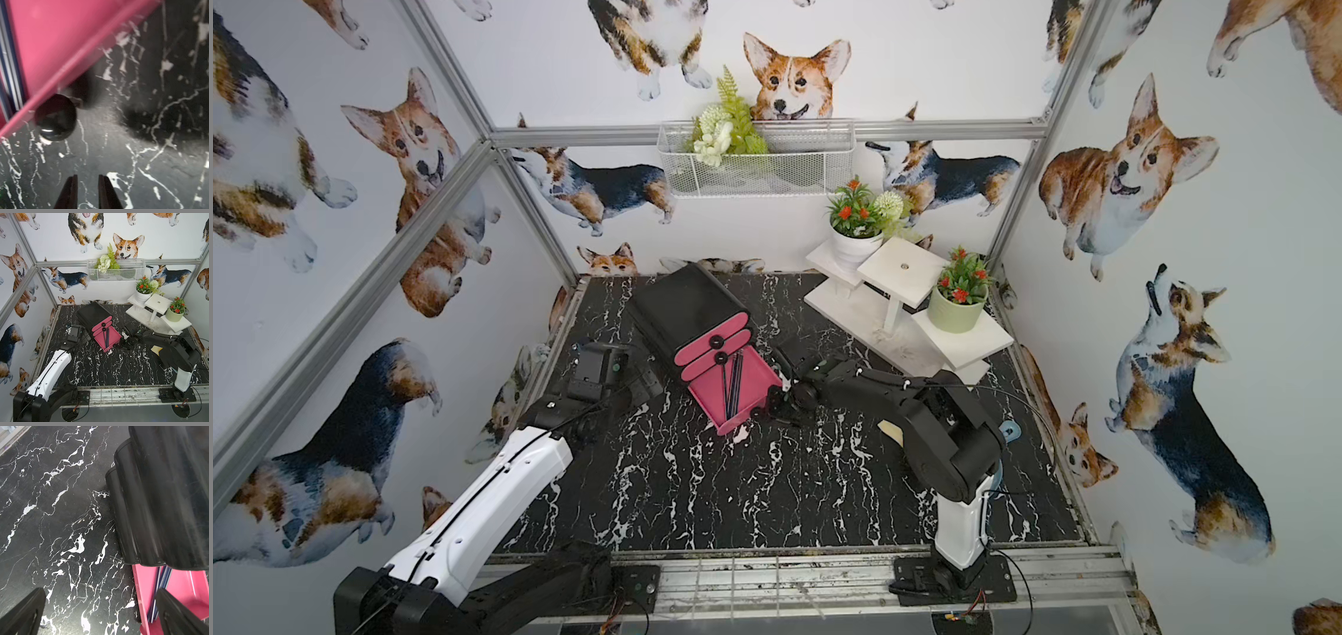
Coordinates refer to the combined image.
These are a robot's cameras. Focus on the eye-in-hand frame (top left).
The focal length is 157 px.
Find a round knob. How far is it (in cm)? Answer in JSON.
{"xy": [55, 117], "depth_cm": 9.9}
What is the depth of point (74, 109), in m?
0.107
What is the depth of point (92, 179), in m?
0.148
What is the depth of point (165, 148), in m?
0.103
